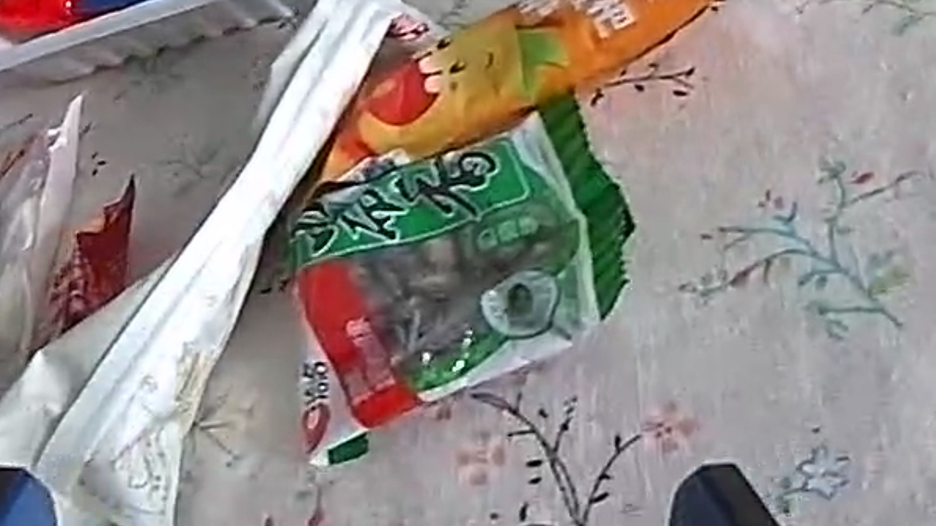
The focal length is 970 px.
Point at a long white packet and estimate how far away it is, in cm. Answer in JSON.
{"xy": [184, 296], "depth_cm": 19.0}
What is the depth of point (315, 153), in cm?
21.5
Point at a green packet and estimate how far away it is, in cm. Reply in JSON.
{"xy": [466, 266], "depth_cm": 19.7}
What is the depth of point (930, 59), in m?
0.190
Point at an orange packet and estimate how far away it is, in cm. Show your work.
Location: (559, 44)
Edges: (507, 7), (553, 102)
Size in the image = √((553 - 507)² + (102 - 7)²) = 106 px
True size ≈ 2.4 cm
Distance = focal length · true size / size in the image = 970 · 2.4 / 106 = 22.0 cm
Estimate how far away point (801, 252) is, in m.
0.177
